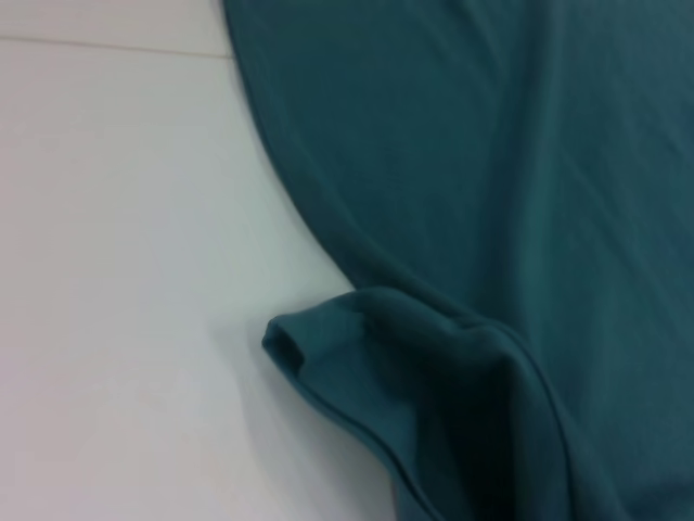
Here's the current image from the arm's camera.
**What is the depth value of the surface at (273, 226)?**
About 10.4 inches.

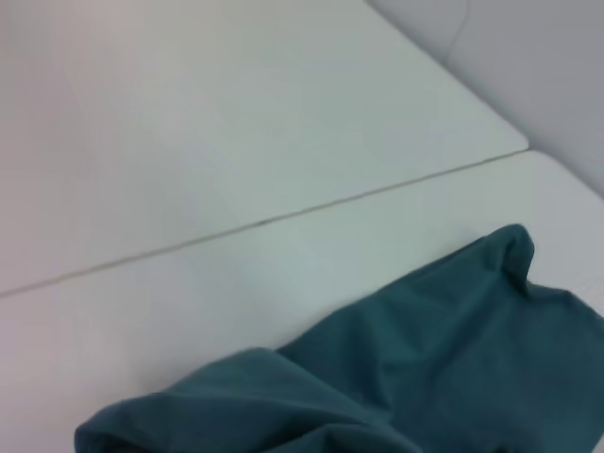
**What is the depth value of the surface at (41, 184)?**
About 18.7 inches.

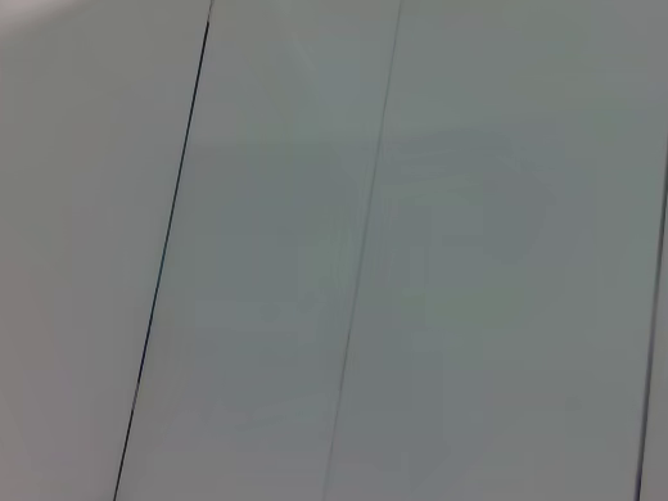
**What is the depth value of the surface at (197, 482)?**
About 44.4 inches.

